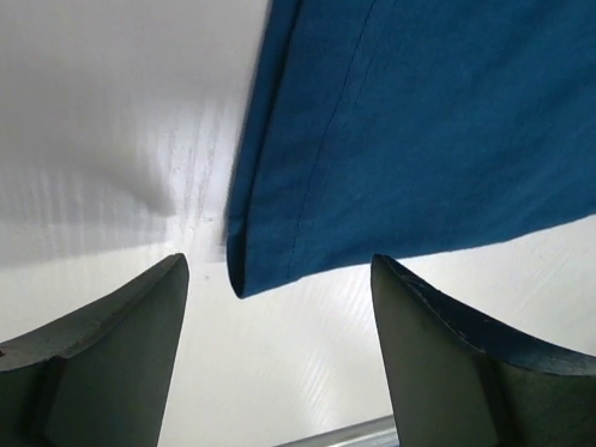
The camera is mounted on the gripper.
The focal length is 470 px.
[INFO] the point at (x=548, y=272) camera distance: 29 cm
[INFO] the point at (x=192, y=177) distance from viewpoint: 14 cm
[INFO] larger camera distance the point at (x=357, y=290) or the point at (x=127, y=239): the point at (x=357, y=290)
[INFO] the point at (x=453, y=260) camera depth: 24 cm
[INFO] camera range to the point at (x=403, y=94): 14 cm
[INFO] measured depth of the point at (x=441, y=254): 23 cm
